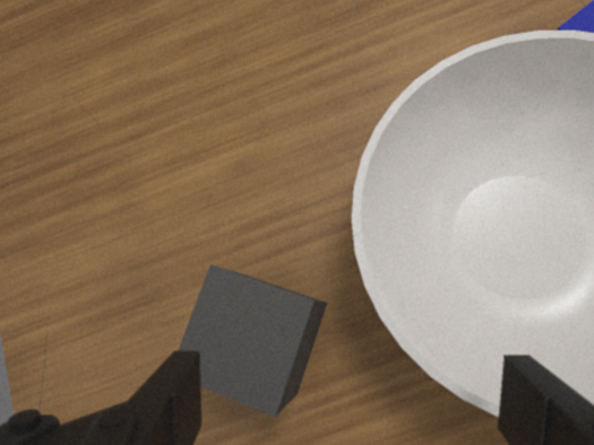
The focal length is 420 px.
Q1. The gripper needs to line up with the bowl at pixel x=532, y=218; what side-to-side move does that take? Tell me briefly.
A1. Around 8.2cm right.

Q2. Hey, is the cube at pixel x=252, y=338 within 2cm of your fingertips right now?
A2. No.

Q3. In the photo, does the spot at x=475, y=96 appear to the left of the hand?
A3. No.

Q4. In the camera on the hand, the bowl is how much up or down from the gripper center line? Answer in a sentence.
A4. Offset is 3.3cm up.

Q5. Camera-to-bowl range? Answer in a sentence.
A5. I'd say 17.8cm.

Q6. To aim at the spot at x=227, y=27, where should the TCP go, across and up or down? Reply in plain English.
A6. 5.5cm left and 12.7cm up to line up with the spot at x=227, y=27.

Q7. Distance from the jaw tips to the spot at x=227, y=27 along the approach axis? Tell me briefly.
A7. Roughly 13.7cm ahead of the tips.

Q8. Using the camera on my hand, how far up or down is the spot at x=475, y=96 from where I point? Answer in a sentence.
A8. I'd say 8.3cm up.

